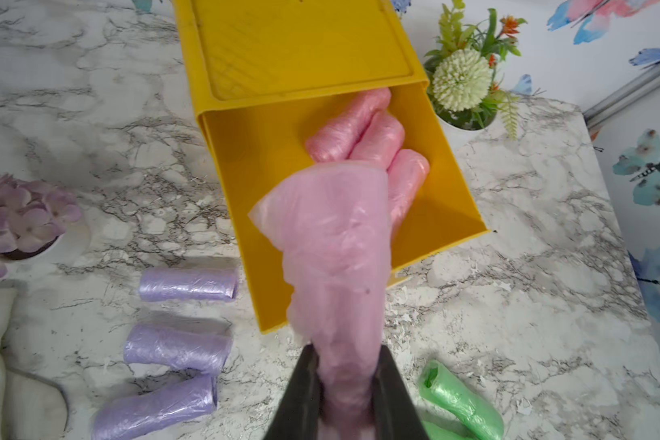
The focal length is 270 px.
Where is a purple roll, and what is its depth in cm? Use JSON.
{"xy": [156, 344], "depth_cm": 28.7}
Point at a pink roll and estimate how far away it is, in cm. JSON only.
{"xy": [329, 145], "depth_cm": 23.5}
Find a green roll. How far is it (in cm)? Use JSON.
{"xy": [443, 388], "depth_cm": 33.8}
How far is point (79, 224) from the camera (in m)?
0.302
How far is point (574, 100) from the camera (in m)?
0.614
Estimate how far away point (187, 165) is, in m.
0.387
